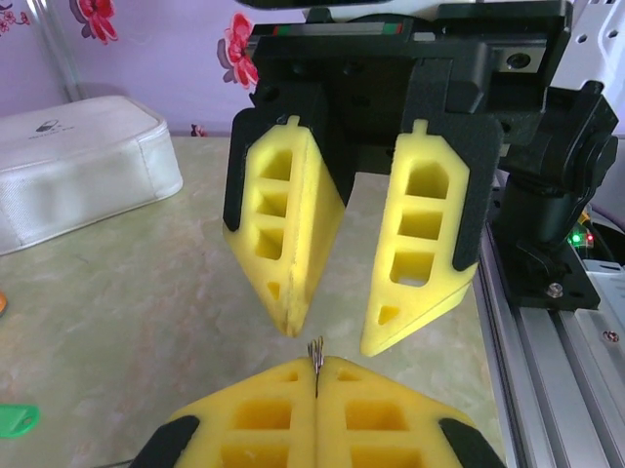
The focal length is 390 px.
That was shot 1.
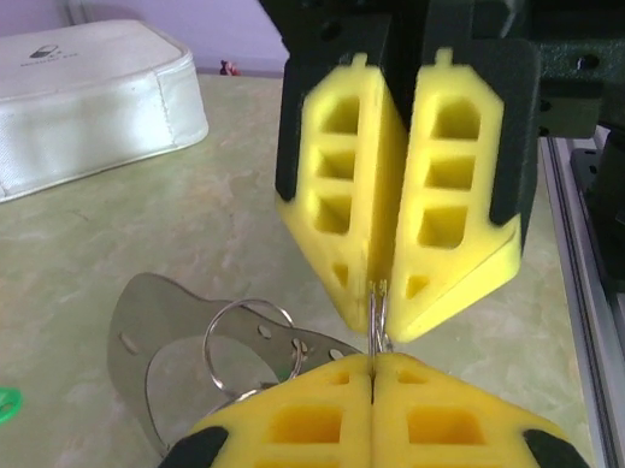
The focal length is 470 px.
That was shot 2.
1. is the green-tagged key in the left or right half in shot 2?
Left
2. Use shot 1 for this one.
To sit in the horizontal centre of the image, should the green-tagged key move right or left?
Right
